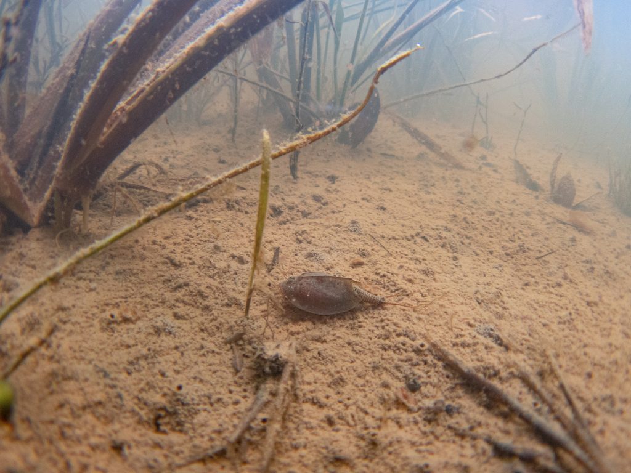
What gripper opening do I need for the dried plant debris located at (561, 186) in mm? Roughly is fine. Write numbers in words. Eighteen millimetres
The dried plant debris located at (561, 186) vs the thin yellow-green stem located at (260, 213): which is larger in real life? The thin yellow-green stem
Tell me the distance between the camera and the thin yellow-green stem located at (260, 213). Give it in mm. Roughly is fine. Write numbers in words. One hundred thirty-two millimetres
